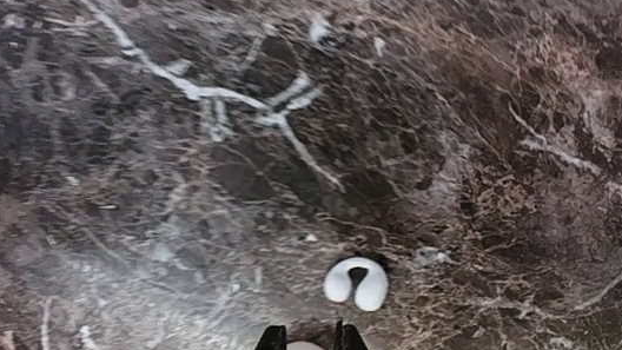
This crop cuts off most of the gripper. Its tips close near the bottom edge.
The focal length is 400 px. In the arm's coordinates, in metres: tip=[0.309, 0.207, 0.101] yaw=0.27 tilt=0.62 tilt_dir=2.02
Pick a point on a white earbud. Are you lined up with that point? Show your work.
White earbud: pixel (370, 295)
Spot straight below the gripper: (333, 281)
Offset right in the picture ≈ 0.017 m
Offset up in the picture ≈ -0.006 m
Picture right, in the arm's axes = (cos(yaw), sin(yaw)) = (cos(0.27), sin(0.27)) = (0.964, 0.267)
Picture up, in the arm's axes = (-sin(yaw), cos(yaw)) = (-0.267, 0.964)
Move = offset right × picture right + offset up × picture up = 0.017 × (0.964, 0.267) + (-0.006) × (-0.267, 0.964) = (0.018, -0.001) m
Target = tip + move = (0.309, 0.207) + (0.018, -0.001) = (0.327, 0.206) m
Distance to move = √(0.018² + (-0.001)²) = 0.018 m
Lined up (within 0.02 m)? 0.018 < 0.02, so yes
